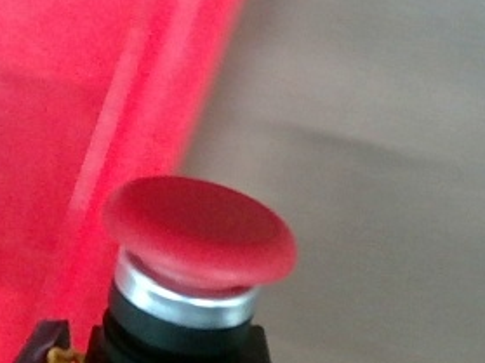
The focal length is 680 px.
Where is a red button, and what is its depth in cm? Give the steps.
Location: (207, 238)
Opposite edges: (105, 213), (294, 260)
Apparent size = √((294 - 105)² + (260 - 213)²) = 195 px
Physical size ≈ 3.8 cm
Depth = focal length × physical size / apparent size = 680 × 3.8 / 195 = 13.3 cm
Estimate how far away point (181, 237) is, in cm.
12.7
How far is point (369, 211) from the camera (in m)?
0.23
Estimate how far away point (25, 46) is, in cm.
21.8
